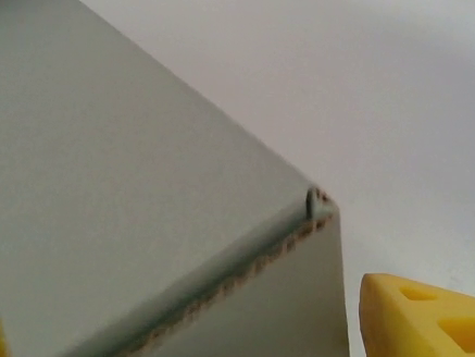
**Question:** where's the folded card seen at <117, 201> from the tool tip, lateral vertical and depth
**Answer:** Left: 17 millimetres, up: 37 millimetres and back: 17 millimetres

